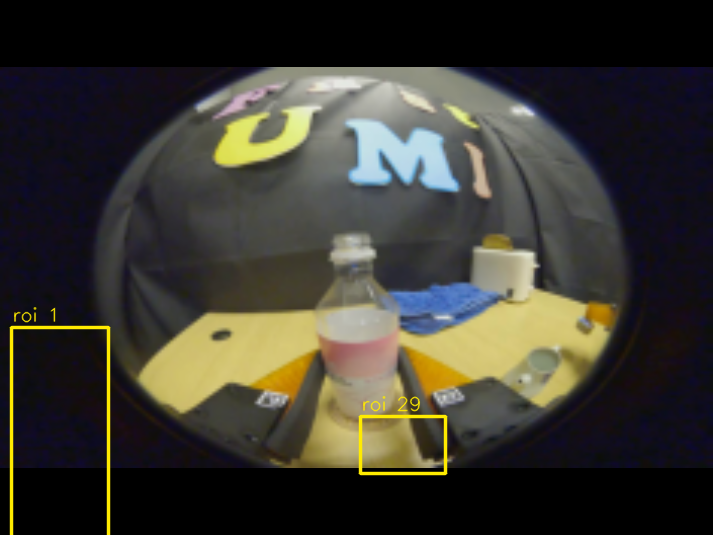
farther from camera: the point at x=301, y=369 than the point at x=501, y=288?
no
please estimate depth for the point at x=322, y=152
378 mm
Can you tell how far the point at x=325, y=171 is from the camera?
390 mm
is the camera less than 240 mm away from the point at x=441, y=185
no
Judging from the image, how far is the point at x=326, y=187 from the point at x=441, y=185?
349 mm
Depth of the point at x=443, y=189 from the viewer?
453 mm
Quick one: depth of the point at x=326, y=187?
399 mm
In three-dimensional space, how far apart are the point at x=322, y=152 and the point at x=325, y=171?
75 mm
